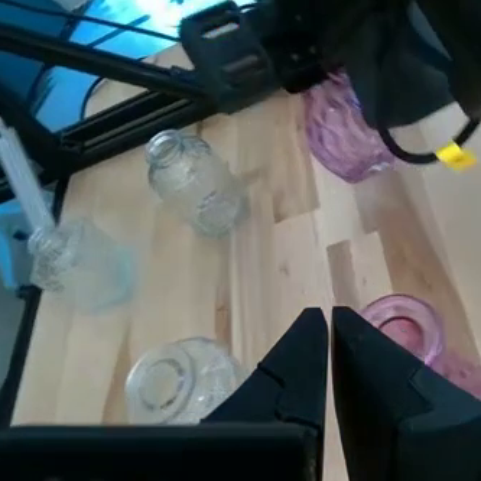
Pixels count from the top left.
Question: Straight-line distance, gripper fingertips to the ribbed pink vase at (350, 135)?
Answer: Roughly 235 mm.

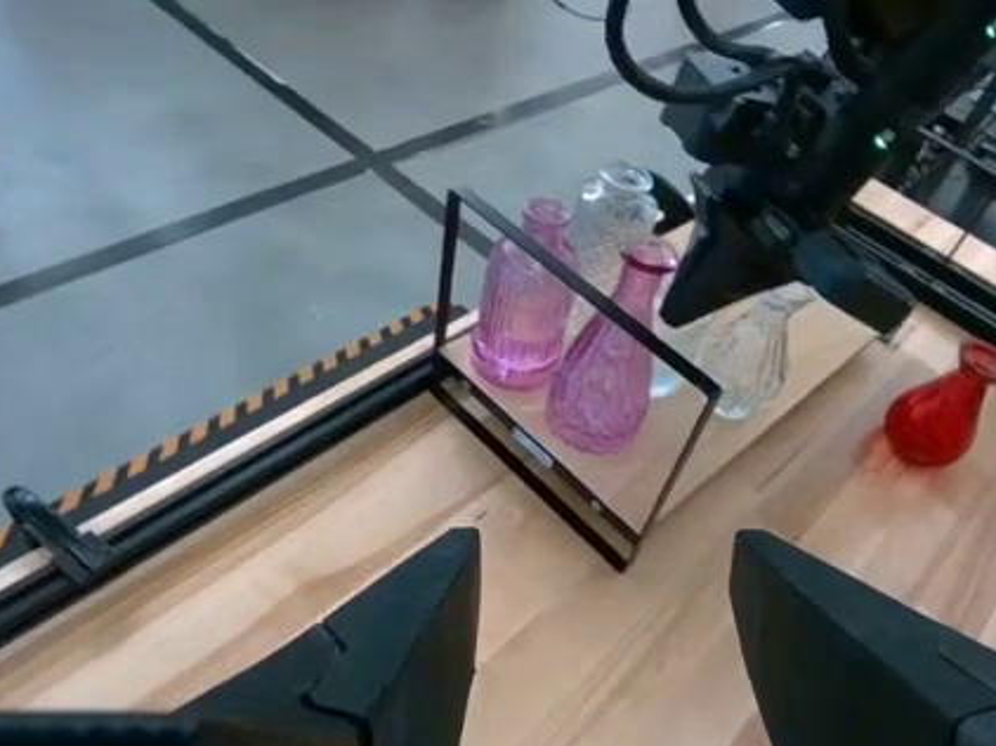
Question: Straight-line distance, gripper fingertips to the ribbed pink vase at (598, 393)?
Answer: Roughly 381 mm.

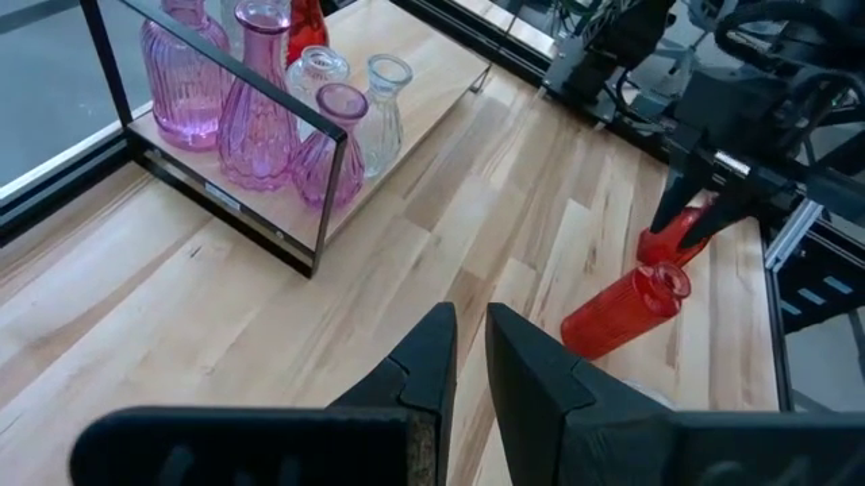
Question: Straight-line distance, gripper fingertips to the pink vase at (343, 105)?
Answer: Roughly 244 mm.

